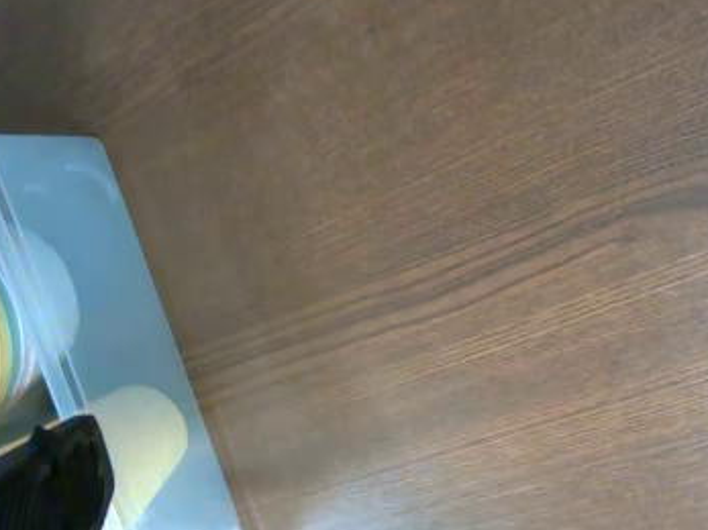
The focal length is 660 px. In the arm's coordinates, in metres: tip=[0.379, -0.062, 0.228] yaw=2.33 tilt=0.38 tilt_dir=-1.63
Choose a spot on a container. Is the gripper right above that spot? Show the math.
Container: pixel (21, 188)
Spot straight below the gripper: (558, 211)
Gap right in the picture ≈ -0.245 m
Gap up in the picture ≈ 0.011 m
Picture right, in the arm's axes = (cos(yaw), sin(yaw)) = (cos(2.33), sin(2.33)) = (-0.688, 0.725)
Picture up, in the arm's axes = (-sin(yaw), cos(yaw)) = (-0.725, -0.688)
Move = gap right × picture right + gap up × picture up = -0.245 × (-0.688, 0.725) + 0.011 × (-0.725, -0.688) = (0.161, -0.185) m
Goal = tip + move = (0.379, -0.062) + (0.161, -0.185) = (0.540, -0.247) m
Length of the move = √(0.161² + (-0.185)²) = 0.245 m
Lined up (within 0.02 m)? 0.245 ≥ 0.02, so no
